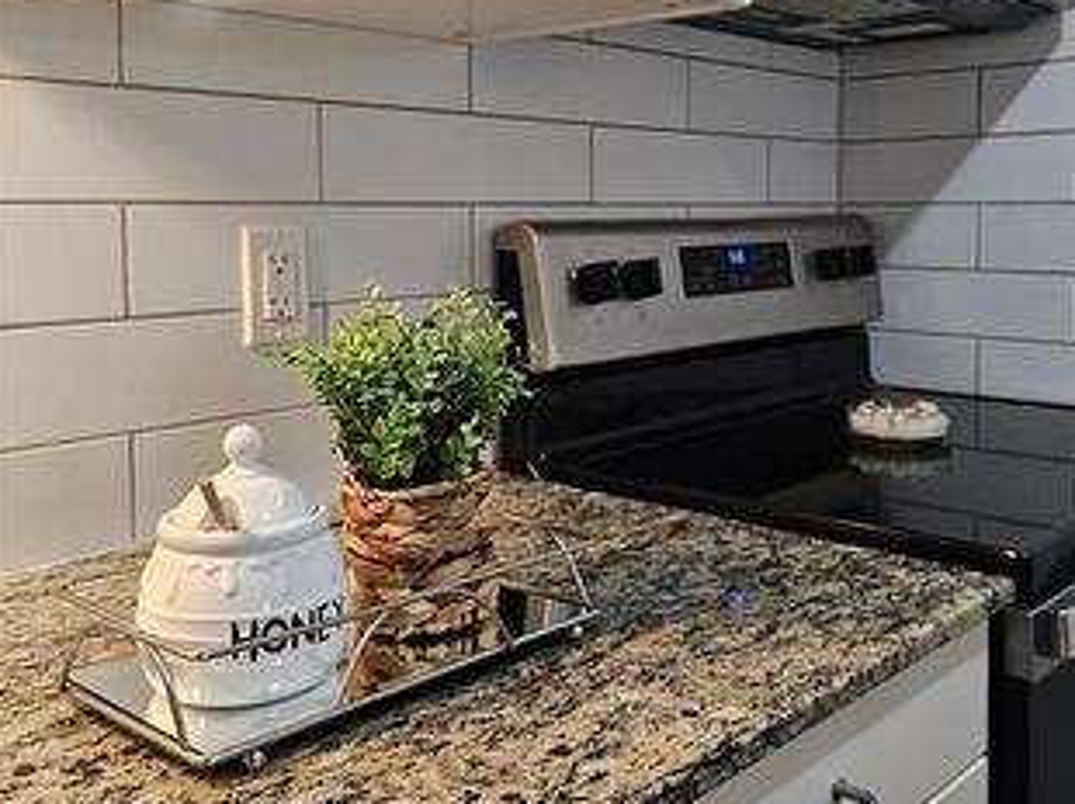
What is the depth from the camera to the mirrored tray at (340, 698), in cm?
77.8
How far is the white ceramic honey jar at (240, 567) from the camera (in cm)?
71.3
